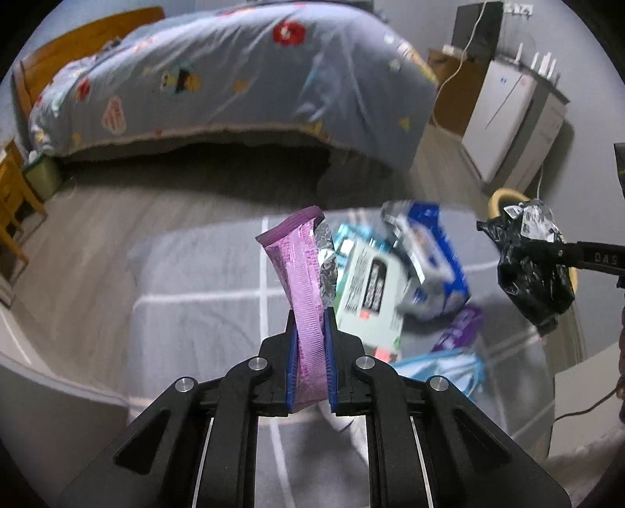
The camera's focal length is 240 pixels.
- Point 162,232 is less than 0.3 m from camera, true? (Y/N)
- N
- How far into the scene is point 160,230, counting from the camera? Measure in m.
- 0.576 m
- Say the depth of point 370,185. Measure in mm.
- 688 mm
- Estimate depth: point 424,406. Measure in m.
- 0.057 m
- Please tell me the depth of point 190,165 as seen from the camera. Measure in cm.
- 75.0 cm
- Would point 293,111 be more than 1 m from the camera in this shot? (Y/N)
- N
